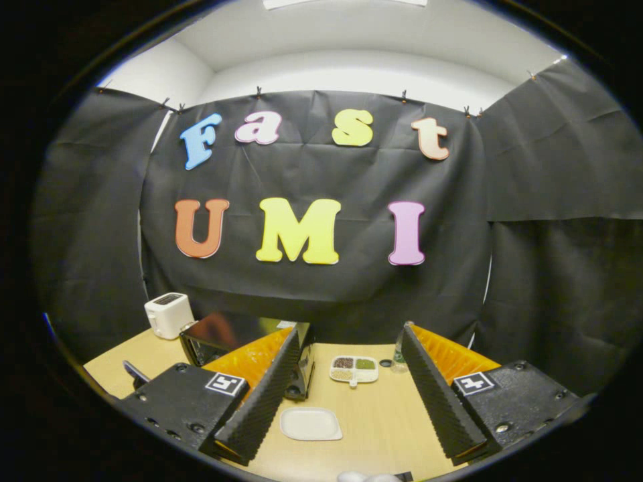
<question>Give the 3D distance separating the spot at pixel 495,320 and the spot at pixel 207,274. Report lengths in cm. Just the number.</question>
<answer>135</answer>
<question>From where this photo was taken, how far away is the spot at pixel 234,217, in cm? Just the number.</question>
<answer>92</answer>
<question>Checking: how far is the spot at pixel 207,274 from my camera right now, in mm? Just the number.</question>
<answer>898</answer>
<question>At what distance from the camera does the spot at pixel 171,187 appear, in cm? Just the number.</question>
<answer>88</answer>
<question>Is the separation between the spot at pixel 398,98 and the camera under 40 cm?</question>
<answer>no</answer>
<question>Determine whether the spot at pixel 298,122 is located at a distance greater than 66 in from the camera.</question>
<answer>no</answer>
